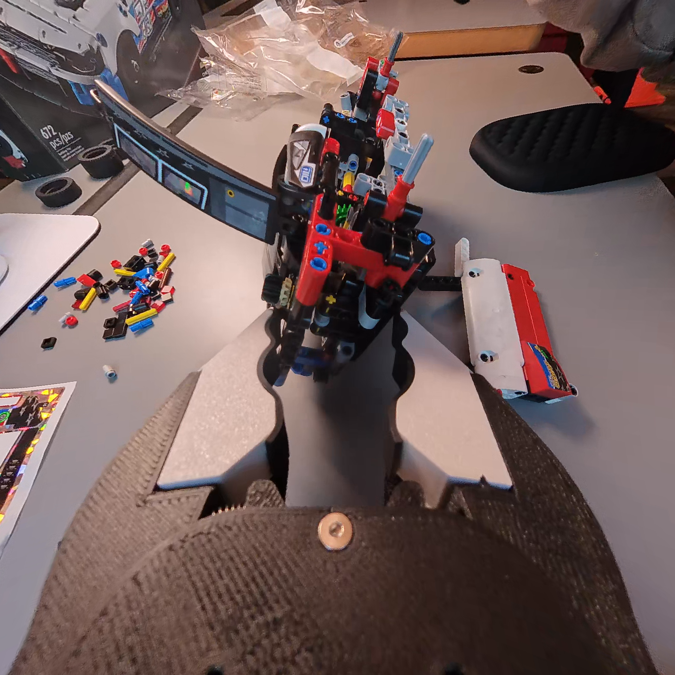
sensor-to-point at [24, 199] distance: 354mm
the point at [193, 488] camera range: 61mm
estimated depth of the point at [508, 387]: 155mm
